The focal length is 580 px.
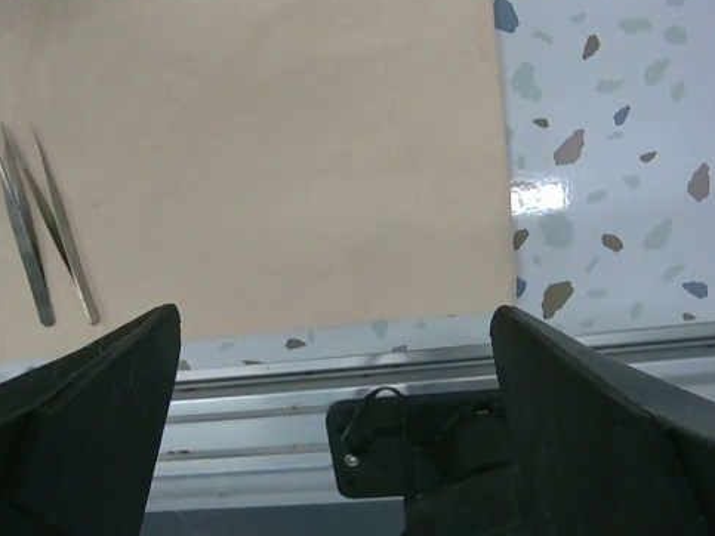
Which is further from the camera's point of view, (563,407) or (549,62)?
(549,62)

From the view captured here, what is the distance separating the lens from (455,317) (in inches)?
14.25

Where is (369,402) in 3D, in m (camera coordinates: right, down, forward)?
(0.007, 0.086, 0.380)

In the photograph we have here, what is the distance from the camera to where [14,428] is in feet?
0.240

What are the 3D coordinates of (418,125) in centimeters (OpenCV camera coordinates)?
(3.4, -8.0, 32.3)

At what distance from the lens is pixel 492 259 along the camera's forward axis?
0.344 m

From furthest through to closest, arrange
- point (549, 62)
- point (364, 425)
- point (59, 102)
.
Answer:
point (364, 425) > point (59, 102) > point (549, 62)

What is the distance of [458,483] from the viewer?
0.284 metres

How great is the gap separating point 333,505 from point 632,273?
0.250 metres

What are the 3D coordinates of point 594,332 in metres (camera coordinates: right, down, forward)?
(0.144, 0.039, 0.358)

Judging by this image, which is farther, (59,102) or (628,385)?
(59,102)

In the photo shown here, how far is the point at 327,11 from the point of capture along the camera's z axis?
0.307m

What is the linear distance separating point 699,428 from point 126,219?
13.42 inches

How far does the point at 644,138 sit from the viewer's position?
31.9 cm

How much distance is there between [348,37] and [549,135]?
123mm

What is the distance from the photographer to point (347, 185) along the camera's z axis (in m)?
0.338

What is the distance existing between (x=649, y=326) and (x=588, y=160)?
0.110 m

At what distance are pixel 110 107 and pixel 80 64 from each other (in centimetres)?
2.9

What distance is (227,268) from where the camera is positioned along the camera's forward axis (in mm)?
360

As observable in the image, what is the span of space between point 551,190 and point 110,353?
281mm

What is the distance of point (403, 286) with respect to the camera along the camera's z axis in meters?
0.354

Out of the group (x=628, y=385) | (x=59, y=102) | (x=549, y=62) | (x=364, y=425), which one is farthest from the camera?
(x=364, y=425)

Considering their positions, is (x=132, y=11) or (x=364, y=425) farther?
(x=364, y=425)
